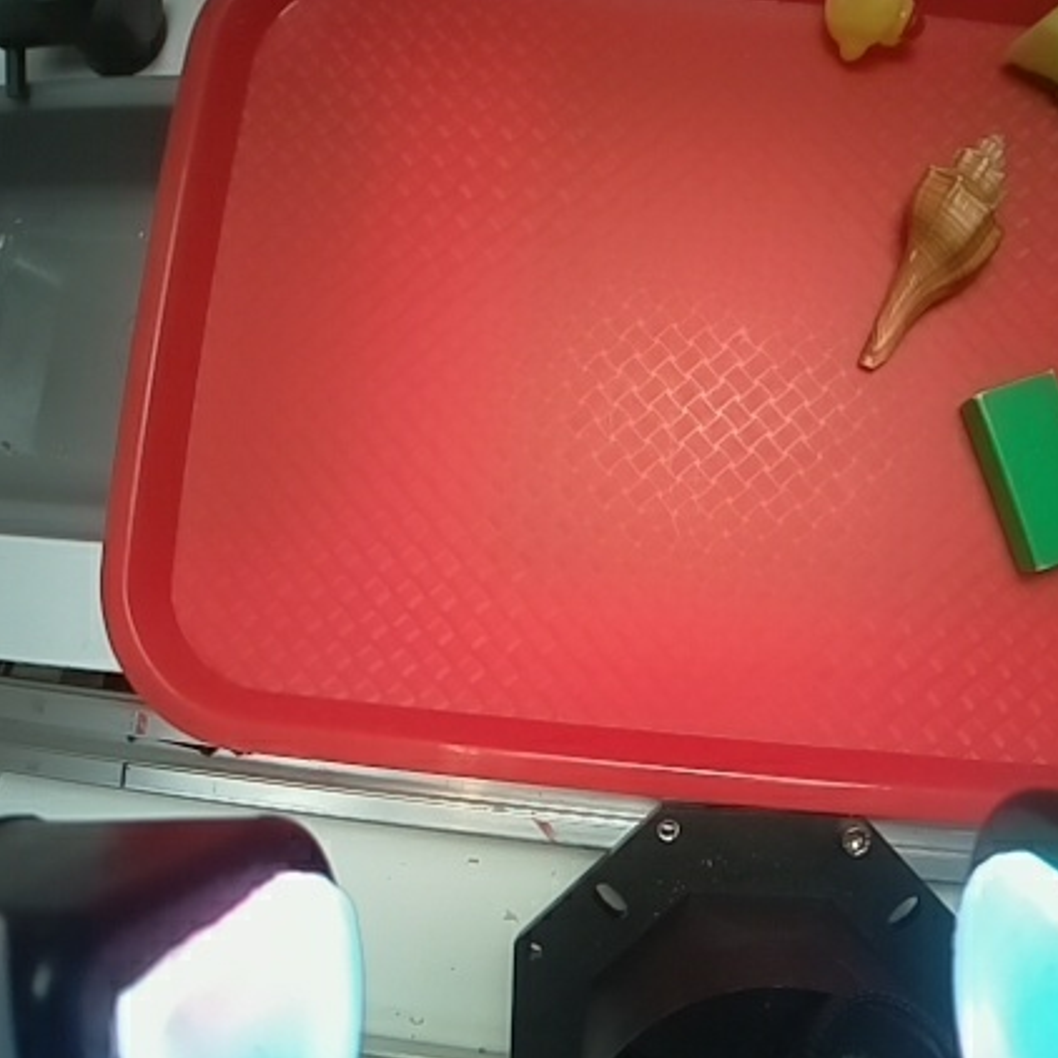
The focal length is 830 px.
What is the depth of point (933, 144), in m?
0.289
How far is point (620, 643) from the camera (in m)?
0.279
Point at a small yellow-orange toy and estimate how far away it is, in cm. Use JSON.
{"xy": [871, 3], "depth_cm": 27.0}
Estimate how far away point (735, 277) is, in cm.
28.7
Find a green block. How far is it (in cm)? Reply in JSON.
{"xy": [1041, 472], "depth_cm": 26.6}
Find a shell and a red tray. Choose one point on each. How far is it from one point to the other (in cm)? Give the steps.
Shell: pixel (946, 244), depth: about 26.3 cm
Red tray: pixel (500, 713), depth: about 27.9 cm
Offset across the image: about 21.2 cm
Depth offset = 27.9 - 26.3 = 1.6 cm
Straight-line distance = sqrt(offset across the image^2 + depth offset^2) = sqrt(21.2^2 + 1.6^2) = 21.3 cm
